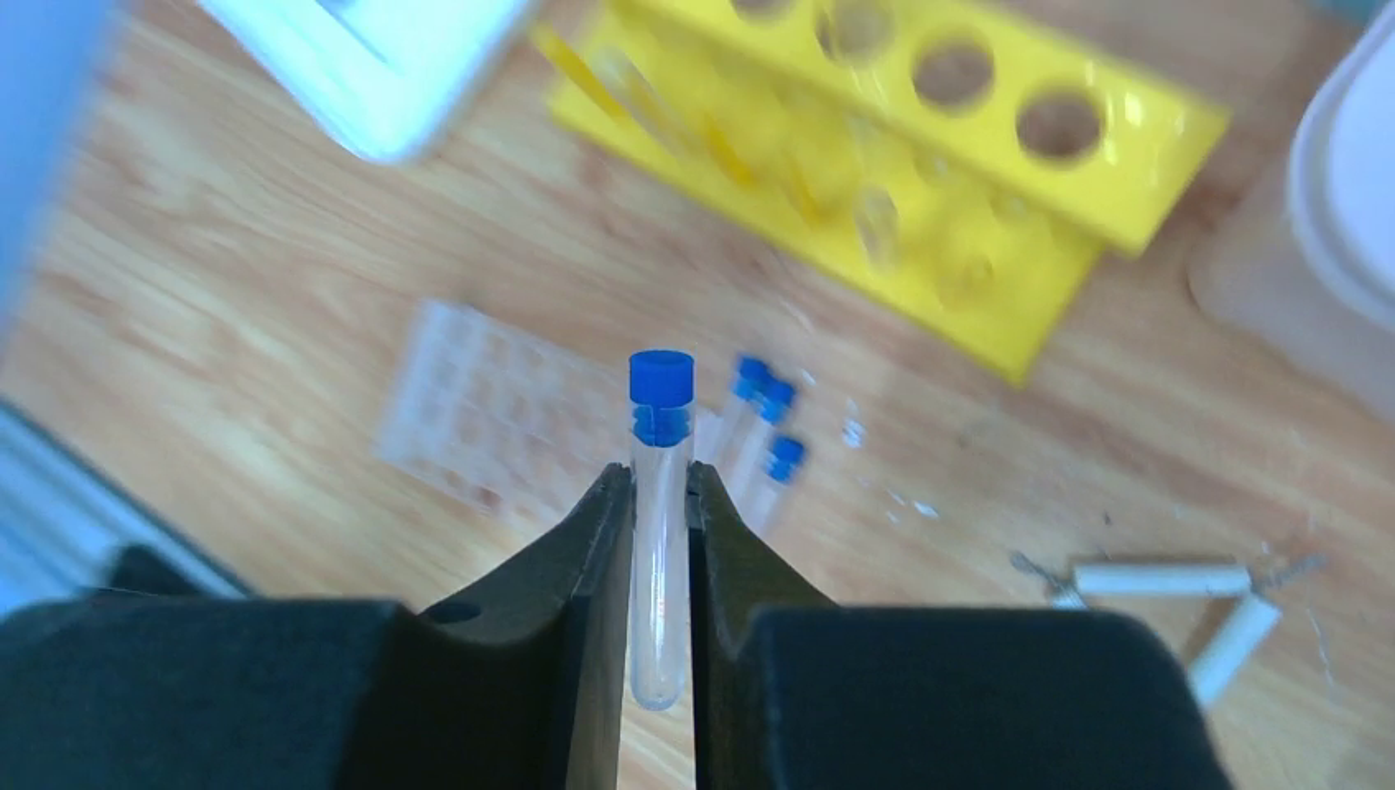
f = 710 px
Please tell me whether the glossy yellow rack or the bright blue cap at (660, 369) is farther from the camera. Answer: glossy yellow rack
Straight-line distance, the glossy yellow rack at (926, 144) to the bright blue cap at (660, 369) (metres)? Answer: 0.119
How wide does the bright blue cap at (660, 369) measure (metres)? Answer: 0.012
